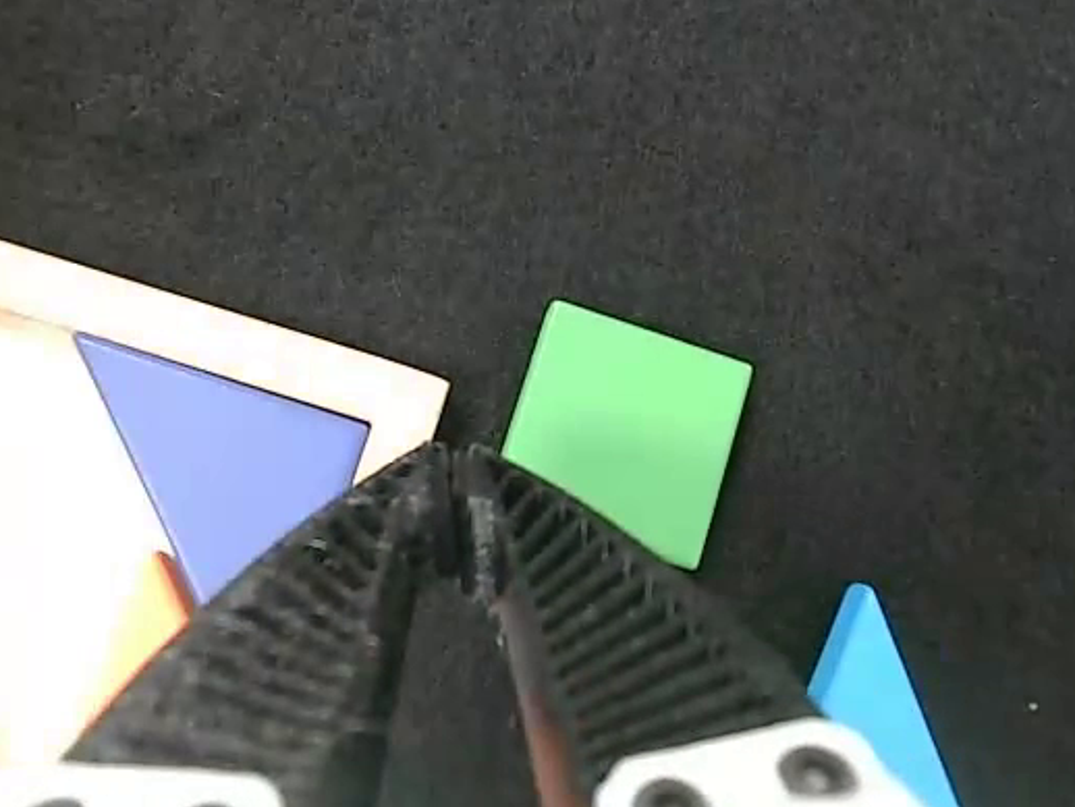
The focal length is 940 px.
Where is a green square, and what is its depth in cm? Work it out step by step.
Pixel: (627, 413)
Edges: (519, 399), (722, 467)
Size in pixels = √((722 − 519)² + (467 − 399)²) = 214 px
Real size ≈ 3.5 cm
Depth = focal length × real size ÷ size in pixels = 940 × 3.5 ÷ 214 = 15.4 cm
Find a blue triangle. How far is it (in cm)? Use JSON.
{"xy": [239, 461], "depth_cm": 14.9}
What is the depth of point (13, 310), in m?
0.15
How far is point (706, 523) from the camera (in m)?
0.15
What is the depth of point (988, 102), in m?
0.18
